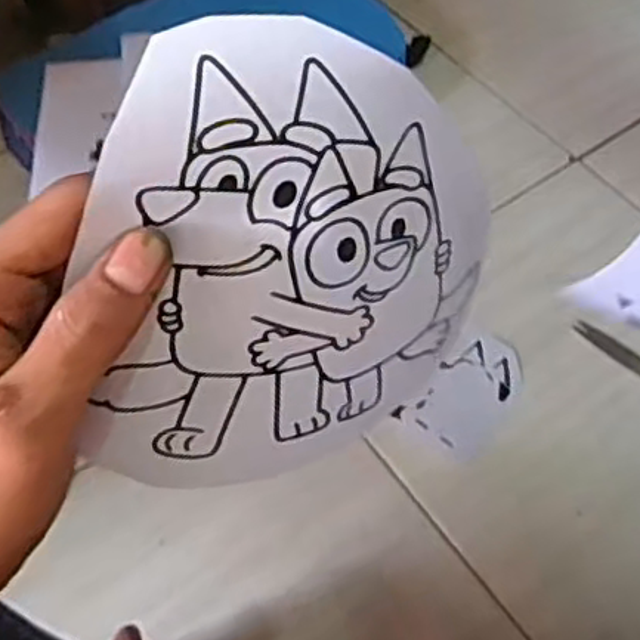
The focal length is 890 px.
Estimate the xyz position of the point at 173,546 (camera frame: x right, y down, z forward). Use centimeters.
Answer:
(-11.4, 17.5, 76.8)

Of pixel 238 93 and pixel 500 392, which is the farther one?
pixel 500 392

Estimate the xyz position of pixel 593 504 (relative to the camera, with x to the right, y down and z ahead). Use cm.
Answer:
(22.4, 14.8, 74.6)

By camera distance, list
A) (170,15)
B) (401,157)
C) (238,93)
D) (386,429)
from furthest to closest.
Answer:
1. (170,15)
2. (386,429)
3. (401,157)
4. (238,93)

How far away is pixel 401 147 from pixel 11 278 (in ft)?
0.387

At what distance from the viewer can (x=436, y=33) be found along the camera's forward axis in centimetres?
112.4

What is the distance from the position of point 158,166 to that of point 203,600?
21.98 inches

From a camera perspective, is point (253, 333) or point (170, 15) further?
point (170, 15)

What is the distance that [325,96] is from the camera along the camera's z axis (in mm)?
252

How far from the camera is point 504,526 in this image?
0.754 meters

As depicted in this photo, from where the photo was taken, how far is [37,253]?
25.4 centimetres

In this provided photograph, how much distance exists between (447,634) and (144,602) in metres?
0.236

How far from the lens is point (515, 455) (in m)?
0.781

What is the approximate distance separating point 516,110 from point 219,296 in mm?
820

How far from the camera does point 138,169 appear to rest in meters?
0.250

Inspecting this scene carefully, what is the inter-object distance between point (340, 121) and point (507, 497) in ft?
1.858

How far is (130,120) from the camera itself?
243mm

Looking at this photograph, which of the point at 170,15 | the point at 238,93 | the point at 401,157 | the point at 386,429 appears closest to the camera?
the point at 238,93

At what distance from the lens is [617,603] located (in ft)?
2.317

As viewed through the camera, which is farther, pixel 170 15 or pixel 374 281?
pixel 170 15

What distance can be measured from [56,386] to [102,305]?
0.078 feet

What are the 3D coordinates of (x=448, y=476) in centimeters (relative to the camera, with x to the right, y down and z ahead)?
(11.0, 12.9, 77.8)

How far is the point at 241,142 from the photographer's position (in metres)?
0.253
